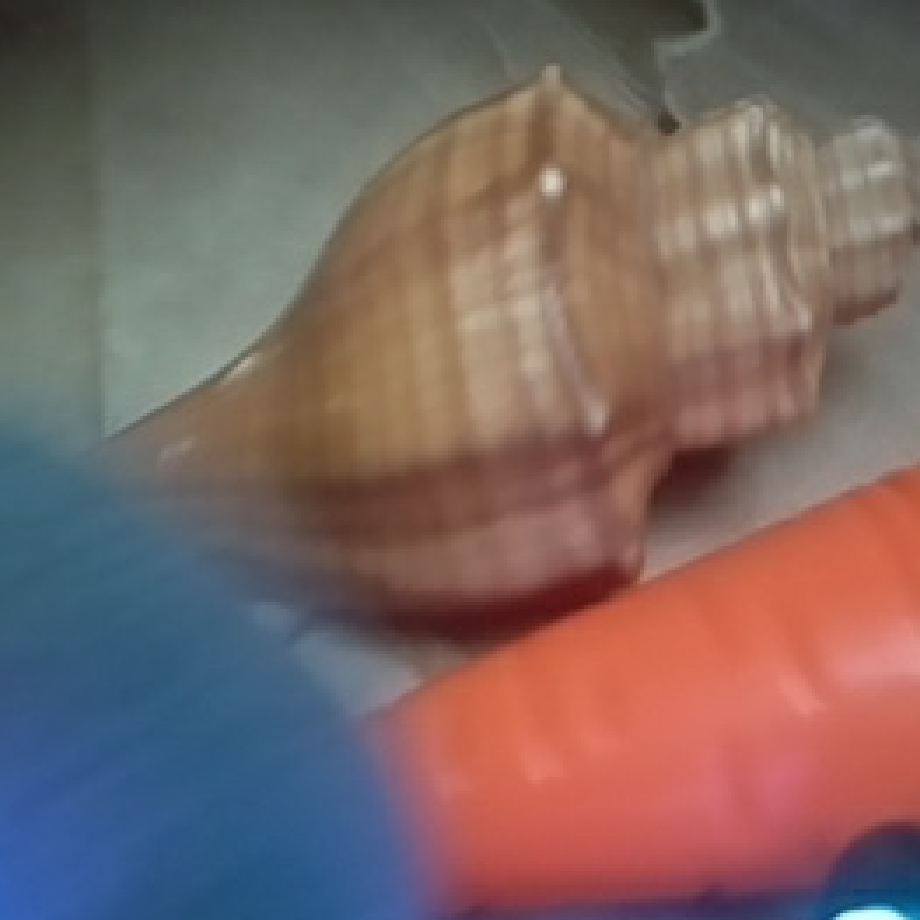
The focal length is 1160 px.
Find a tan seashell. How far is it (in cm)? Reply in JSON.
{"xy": [571, 295], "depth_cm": 7.0}
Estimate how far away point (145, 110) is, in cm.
10.8
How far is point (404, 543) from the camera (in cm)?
7.7
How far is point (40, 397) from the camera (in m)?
0.10
